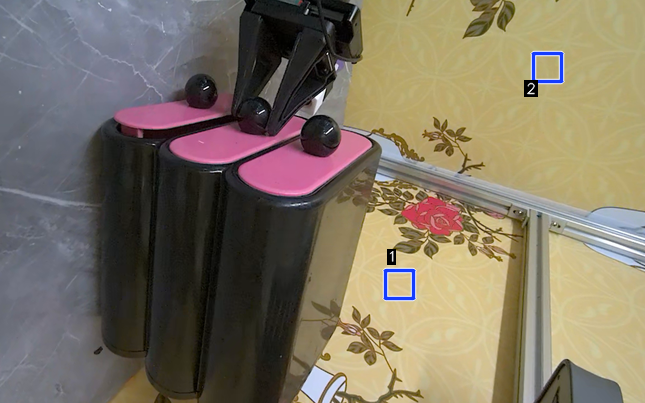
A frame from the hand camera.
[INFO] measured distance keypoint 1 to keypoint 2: 454 millimetres
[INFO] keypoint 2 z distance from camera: 748 millimetres
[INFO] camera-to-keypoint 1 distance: 673 millimetres
